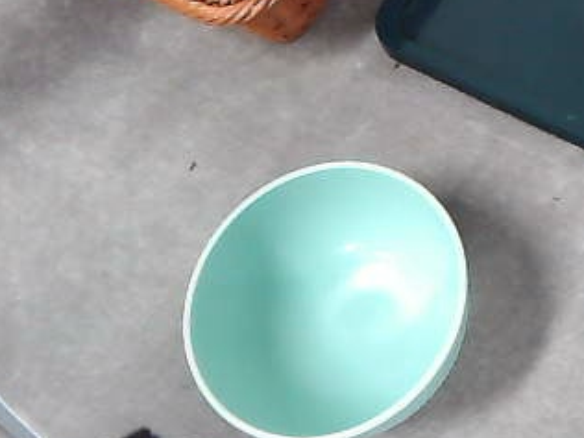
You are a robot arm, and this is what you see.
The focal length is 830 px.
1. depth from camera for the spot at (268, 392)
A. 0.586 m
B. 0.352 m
B.
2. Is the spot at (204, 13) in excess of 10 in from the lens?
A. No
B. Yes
B.
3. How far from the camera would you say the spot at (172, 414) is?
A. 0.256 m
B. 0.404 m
B.
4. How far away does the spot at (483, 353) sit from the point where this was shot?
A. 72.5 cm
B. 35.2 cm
B.
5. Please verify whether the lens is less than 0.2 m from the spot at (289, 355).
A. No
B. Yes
A.
